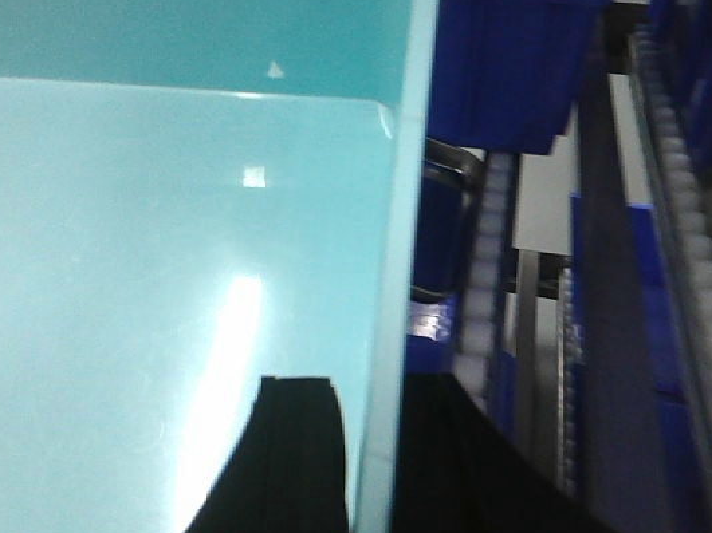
The camera sees the surface at (594,356) at a depth of 0.49m.
In the real scene, the surface at (107,257) and the surface at (700,154) are separated by 0.59m, point to point.
The z-distance from the camera to the surface at (479,485) is 0.08m.
